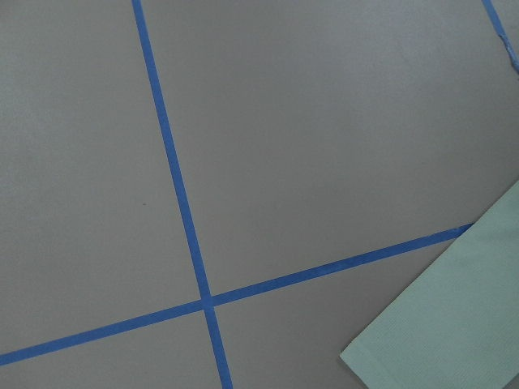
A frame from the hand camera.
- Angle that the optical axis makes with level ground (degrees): 79
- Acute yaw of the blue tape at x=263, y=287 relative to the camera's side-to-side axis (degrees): 15
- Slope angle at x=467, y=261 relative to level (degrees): 0
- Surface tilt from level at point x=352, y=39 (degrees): 0
